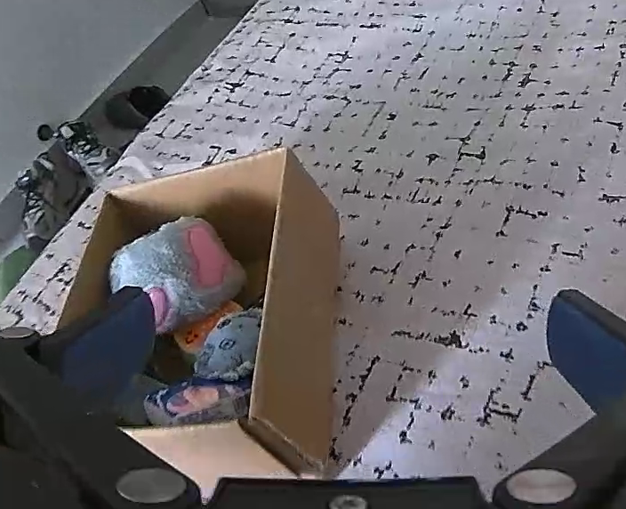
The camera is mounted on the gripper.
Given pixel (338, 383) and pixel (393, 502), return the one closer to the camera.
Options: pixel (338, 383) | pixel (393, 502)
pixel (393, 502)
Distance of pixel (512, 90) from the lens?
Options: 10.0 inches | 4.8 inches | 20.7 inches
20.7 inches
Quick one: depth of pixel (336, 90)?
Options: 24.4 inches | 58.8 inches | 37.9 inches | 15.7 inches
24.4 inches
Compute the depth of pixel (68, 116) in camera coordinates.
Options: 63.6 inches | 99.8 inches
63.6 inches
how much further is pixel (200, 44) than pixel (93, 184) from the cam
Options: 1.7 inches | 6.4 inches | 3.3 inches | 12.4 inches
12.4 inches
